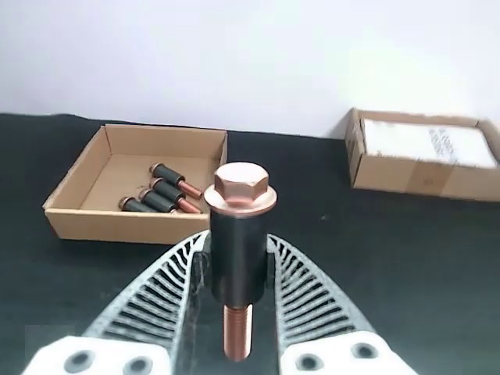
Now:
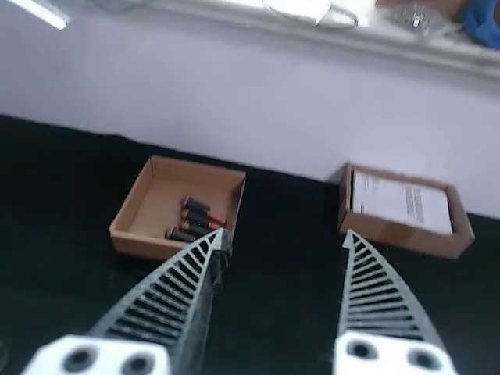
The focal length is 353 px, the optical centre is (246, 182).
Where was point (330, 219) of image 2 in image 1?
[340, 175]
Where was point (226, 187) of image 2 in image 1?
[204, 152]
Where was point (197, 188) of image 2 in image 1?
[168, 157]
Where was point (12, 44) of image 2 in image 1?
out of view
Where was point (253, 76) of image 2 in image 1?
[222, 2]
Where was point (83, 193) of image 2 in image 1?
[18, 175]
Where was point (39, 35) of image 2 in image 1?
out of view
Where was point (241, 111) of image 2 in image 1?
[213, 55]
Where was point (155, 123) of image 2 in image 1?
[108, 86]
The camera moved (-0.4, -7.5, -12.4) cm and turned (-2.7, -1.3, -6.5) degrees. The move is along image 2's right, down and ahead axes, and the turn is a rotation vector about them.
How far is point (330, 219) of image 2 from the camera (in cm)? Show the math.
In image 1: (340, 175)
Lens distortion: small
Without the rotation = (340, 175) rotated by (2.7, 1.3, 6.5) degrees = (350, 170)
Shift in y = 170 − 219 = -49 px
Pixels from centre = 170 − 182 = -12 px
Depth = (focal length × move down − pixels from centre × move ahead) ÷ shift = (353 × (-7.5) − (-12) × (-12.4)) ÷ (-49) = (-2647.5 − 148.8) ÷ (-49) = -2796.3 ÷ (-49) = 57.1 cm
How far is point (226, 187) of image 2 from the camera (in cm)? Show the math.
In image 1: (204, 152)
Lens distortion: small
Without the rotation = (204, 152) rotated by (2.7, 1.3, 6.5) degrees = (216, 131)
Shift in y = 131 − 187 = -56 px
Pixels from centre = 131 − 182 = -51 px
Depth = (focal length × move down − pixels from centre × move ahead) ÷ shift = (353 × (-7.5) − (-51) × (-12.4)) ÷ (-56) = (-2647.5 − 632.4) ÷ (-56) = -3279.9 ÷ (-56) = 58.6 cm
